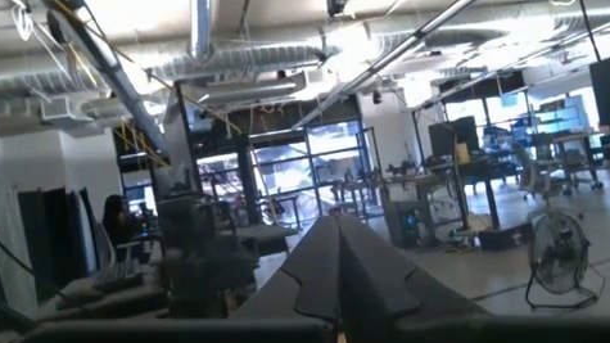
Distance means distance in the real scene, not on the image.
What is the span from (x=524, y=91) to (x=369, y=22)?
2194 millimetres

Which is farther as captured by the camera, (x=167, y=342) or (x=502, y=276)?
(x=502, y=276)

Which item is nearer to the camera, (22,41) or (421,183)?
(22,41)

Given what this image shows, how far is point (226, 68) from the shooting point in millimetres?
4809

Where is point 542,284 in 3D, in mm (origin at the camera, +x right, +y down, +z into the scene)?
(1626, 772, 2871)

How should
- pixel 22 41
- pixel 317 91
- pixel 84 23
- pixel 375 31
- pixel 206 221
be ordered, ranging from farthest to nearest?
pixel 317 91
pixel 375 31
pixel 22 41
pixel 84 23
pixel 206 221

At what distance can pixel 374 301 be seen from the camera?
0.071 m

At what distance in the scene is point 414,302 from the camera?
6.4 centimetres

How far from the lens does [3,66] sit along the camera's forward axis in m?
4.250

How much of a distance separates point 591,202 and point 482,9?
264.0 centimetres

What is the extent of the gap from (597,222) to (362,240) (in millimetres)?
5312

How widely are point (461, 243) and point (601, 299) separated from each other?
1.935 metres

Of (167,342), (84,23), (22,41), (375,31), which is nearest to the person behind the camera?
(167,342)

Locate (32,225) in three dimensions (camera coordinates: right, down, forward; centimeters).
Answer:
(-342.1, 67.7, 516.0)

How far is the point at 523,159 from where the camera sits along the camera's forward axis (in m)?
5.091

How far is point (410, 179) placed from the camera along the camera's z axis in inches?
206.13

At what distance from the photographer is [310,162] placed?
539.4 centimetres

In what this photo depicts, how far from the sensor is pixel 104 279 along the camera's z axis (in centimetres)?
128.4

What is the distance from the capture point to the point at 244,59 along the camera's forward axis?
4828 millimetres

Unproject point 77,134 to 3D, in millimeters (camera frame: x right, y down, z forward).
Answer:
(-2991, -491, 5404)

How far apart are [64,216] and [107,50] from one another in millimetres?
2480

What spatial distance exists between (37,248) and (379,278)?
612.6 cm

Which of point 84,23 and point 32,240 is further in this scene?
point 32,240
